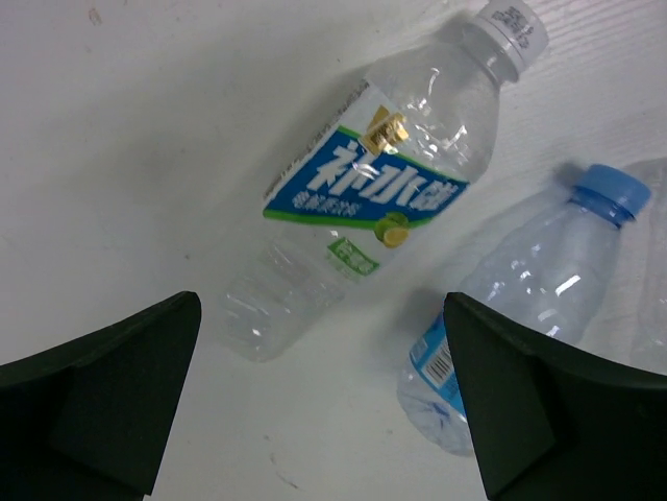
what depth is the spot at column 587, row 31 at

18.8 cm.

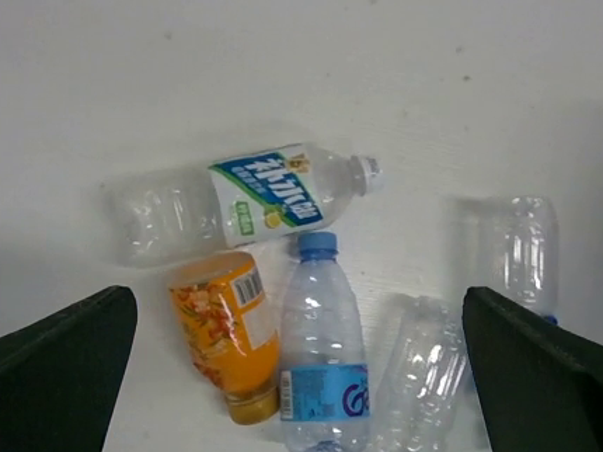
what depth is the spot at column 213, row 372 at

37.4 cm.

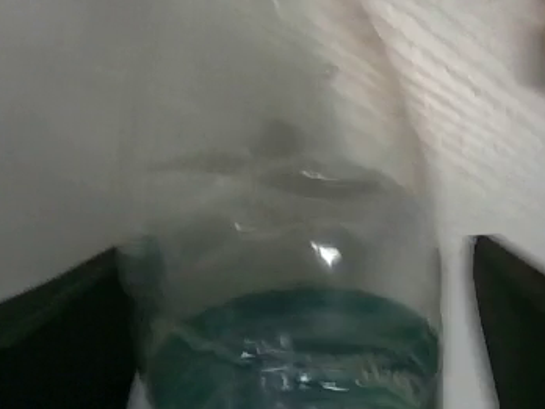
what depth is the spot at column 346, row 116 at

15.4 cm.

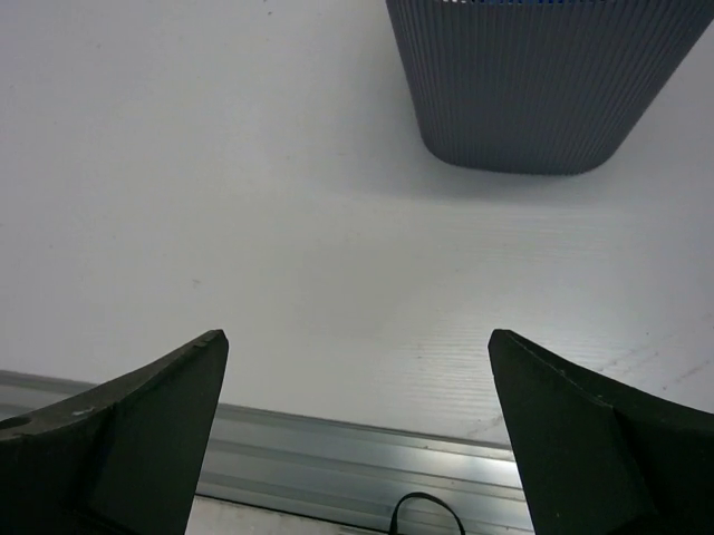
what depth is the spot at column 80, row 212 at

52.1 cm.

